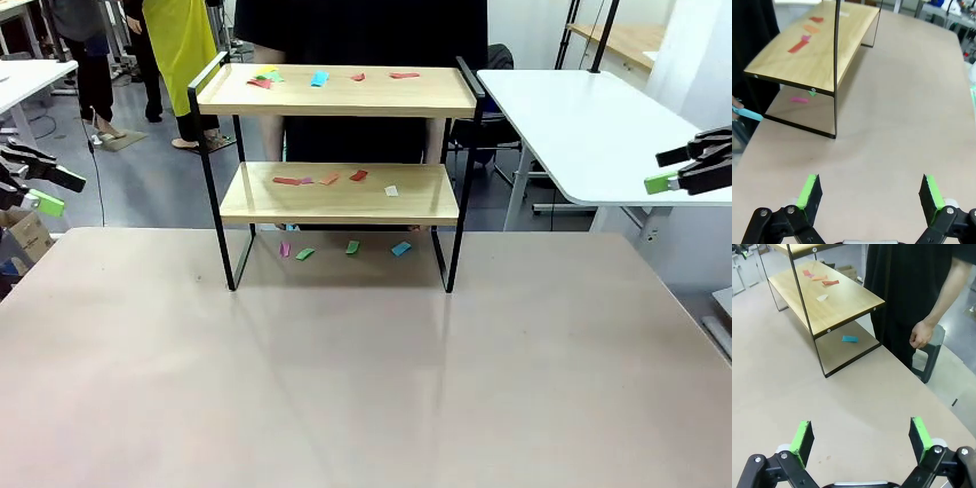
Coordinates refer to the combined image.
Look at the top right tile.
How much distance separates the camera from the shelf located at (815, 46)?
(1) 9.3 inches
(2) 14.4 inches
(3) 3.8 inches
(4) 6.0 inches
Answer: 2
Which of the surface at (825, 69) and the surface at (939, 54) is the camera farther from?
(1) the surface at (825, 69)
(2) the surface at (939, 54)
Answer: 2
Work out how far the surface at (950, 28) is from the camera's viewpoint.
(1) 49.7 inches
(2) 75.9 inches
(3) 32.5 inches
Answer: 2
Which one is less deep in the scene, the surface at (946, 96) or the surface at (775, 94)?
(1) the surface at (946, 96)
(2) the surface at (775, 94)
Answer: 1
How far from the camera would you say the surface at (939, 235) is?
(1) 2.8 inches
(2) 2.0 inches
Answer: 1
